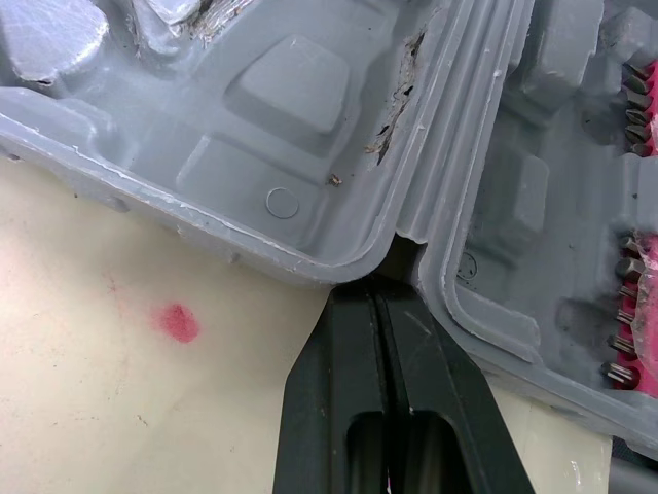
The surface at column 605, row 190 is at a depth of 0.137 m.
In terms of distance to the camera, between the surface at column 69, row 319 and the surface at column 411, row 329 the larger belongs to the surface at column 69, row 319.
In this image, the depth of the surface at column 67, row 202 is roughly 0.096 m.
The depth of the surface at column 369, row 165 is 0.105 m.
